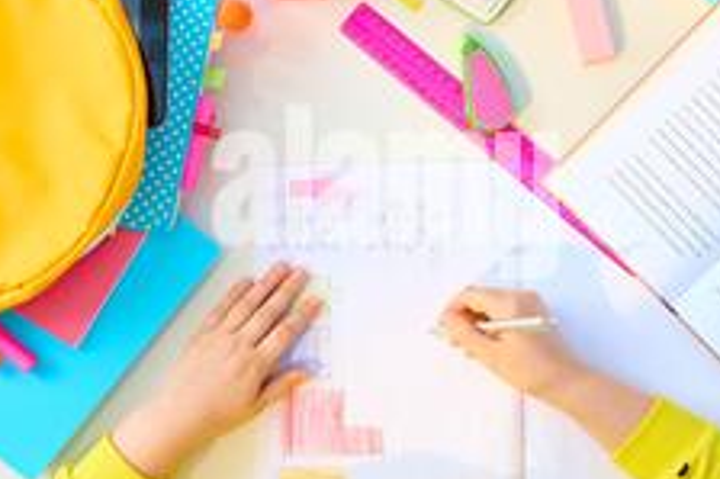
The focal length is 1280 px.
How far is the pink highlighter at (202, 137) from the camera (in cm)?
97.7
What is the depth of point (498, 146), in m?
0.981
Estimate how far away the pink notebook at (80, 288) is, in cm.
95.3
